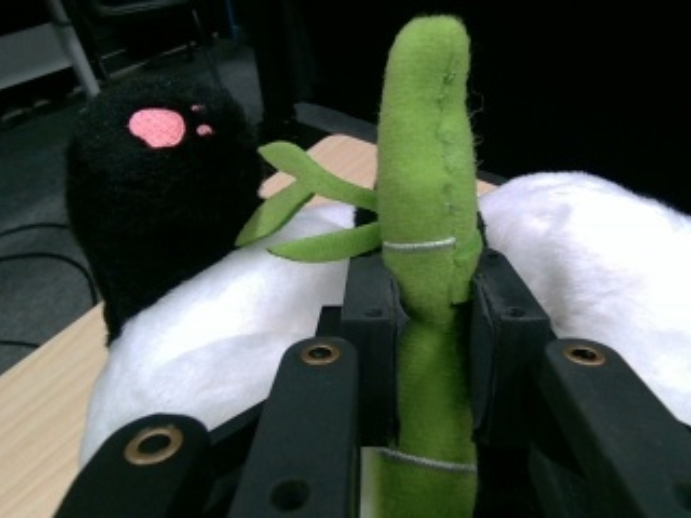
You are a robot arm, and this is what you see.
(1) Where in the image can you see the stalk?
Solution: [424, 195]
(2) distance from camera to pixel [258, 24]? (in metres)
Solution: Depth: 1.56 m.
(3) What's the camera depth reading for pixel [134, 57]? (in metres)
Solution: Roughly 2.36 m from the viewpoint.
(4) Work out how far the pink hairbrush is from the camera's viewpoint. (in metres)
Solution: This photo doesn't show any pink hairbrush.
